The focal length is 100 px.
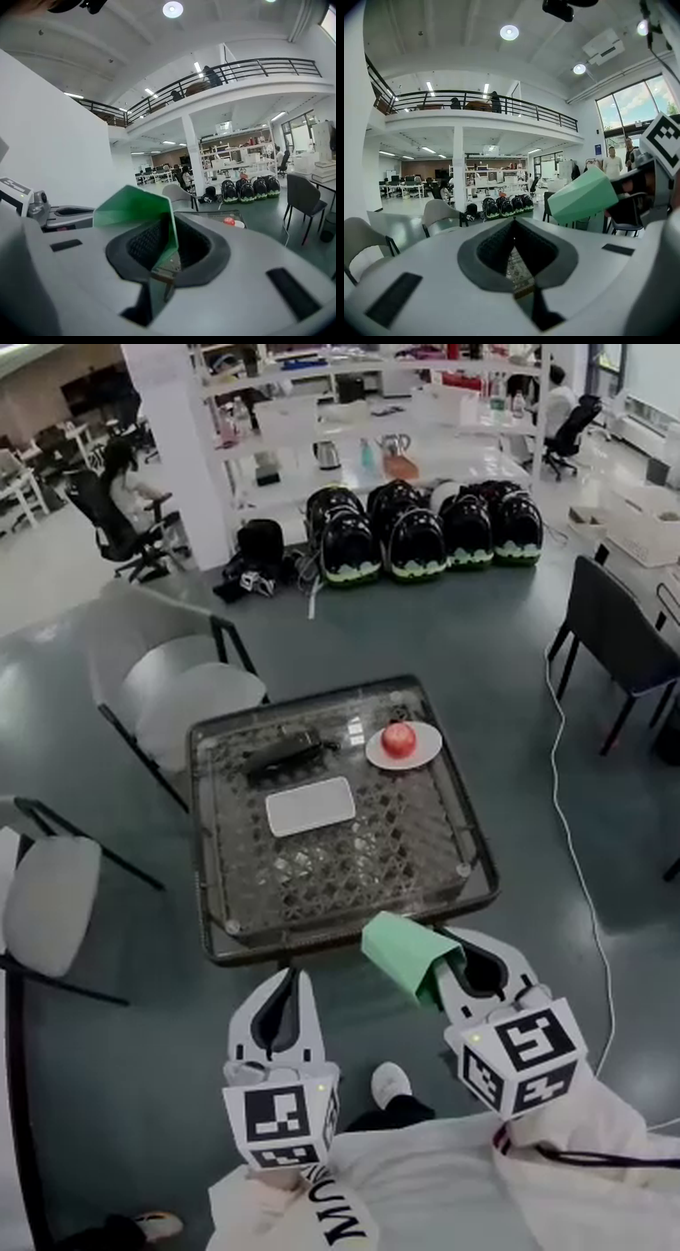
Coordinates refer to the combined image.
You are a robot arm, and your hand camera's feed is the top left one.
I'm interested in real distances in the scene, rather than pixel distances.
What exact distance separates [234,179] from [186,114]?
2256 millimetres

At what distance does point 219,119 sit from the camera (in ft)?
11.842

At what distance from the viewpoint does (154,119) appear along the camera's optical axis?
9.922 feet

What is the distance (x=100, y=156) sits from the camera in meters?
1.340

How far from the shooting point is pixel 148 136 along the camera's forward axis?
15.124 ft

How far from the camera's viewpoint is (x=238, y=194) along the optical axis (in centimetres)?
183.3

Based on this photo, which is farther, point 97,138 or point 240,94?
point 240,94

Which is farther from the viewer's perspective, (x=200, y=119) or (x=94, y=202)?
(x=200, y=119)

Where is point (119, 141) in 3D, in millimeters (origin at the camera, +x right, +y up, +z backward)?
(-2274, 1223, -4232)

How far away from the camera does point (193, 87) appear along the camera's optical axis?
251.3 centimetres

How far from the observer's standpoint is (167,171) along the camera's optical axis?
22.714 ft

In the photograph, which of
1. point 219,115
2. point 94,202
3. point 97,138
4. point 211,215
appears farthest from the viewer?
point 219,115

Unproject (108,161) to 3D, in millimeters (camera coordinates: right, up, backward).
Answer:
(-979, 97, -1470)

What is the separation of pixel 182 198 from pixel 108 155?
1.389m

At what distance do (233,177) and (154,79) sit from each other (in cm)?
620.5

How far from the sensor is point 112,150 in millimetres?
4395

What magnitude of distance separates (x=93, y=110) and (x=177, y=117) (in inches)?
115.98
